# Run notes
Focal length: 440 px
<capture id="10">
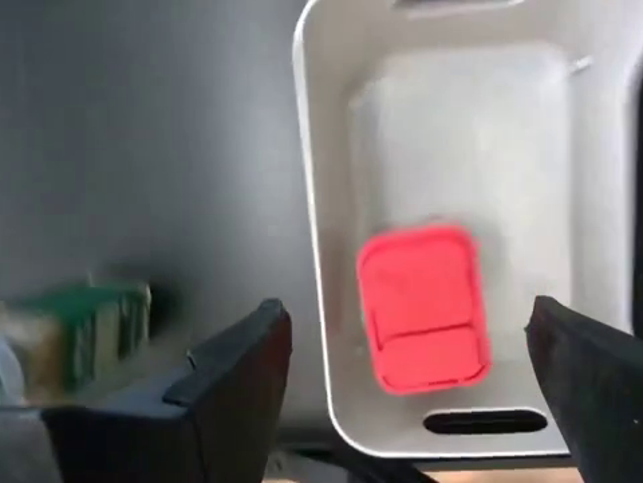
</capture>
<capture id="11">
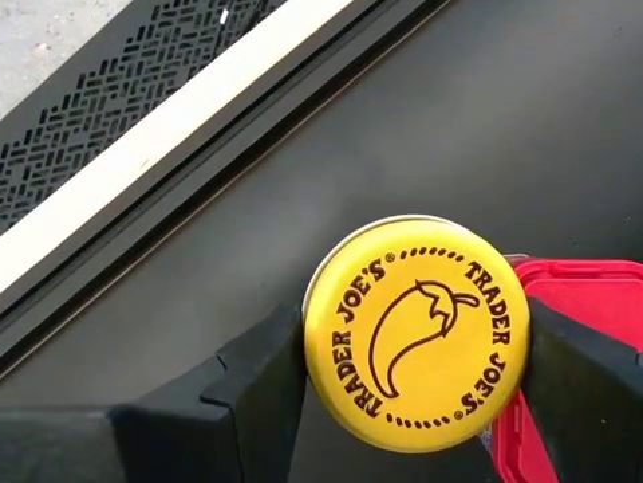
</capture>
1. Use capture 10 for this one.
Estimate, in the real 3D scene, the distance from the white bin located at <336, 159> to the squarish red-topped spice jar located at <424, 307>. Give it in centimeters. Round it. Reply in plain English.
About 11 centimetres, straight-line.
